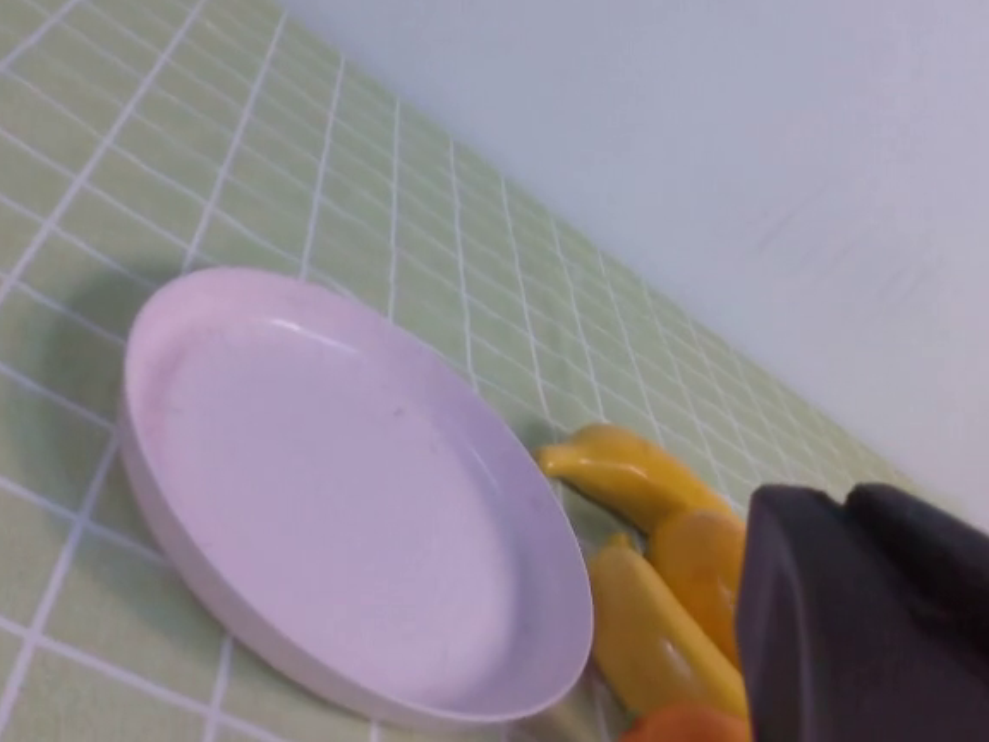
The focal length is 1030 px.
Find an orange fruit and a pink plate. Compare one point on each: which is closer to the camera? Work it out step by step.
Orange fruit: pixel (704, 562), depth ≈ 41.1 cm
Pink plate: pixel (342, 493), depth ≈ 34.6 cm
Comparison: 34.6 < 41.1
Answer: pink plate
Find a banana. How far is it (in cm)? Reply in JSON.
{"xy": [624, 471], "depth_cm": 47.0}
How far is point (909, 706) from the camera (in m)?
0.066
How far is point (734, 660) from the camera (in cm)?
37.3
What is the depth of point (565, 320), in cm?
61.6
